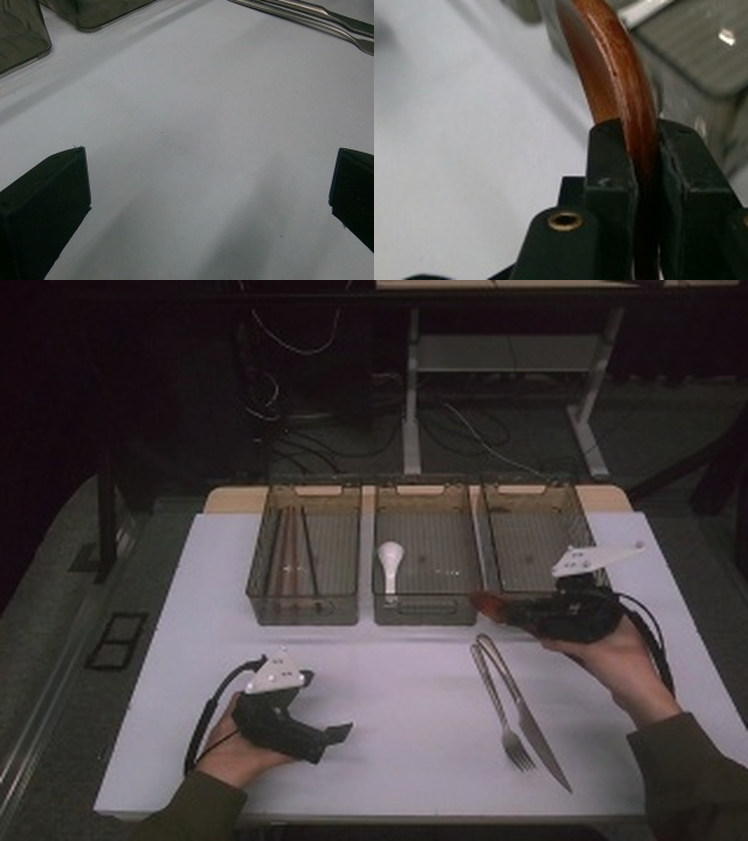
Prompt: Would you say point x=410, y=216 sits under 10 centimeters away from the camera? (Y/N)
Response: N

Prompt: If I'm looking through this camera, how far away is point x=402, y=10 (centimeters)?
Response: About 35.2 centimeters from the camera.

Prompt: how far between point x=402, y=10 and point x=384, y=163
Answer in centimeters.
Response: I'd say 15.0 centimeters.

Prompt: please estimate depth for point x=433, y=244
Answer in centimeters.
Response: That's 22.6 centimeters.

